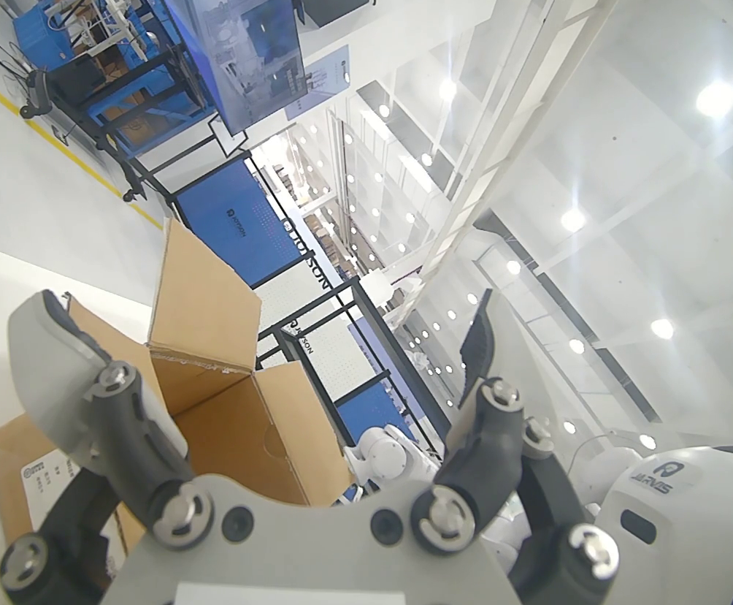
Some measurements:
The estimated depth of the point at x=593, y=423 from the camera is 6.22 m.
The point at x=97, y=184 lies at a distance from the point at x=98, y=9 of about 1.35 m.
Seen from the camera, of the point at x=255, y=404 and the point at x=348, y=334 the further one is the point at x=348, y=334.
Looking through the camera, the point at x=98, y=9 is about 2.07 m away.
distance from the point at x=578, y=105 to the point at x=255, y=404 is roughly 5.33 m
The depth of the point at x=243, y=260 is 3.48 m.
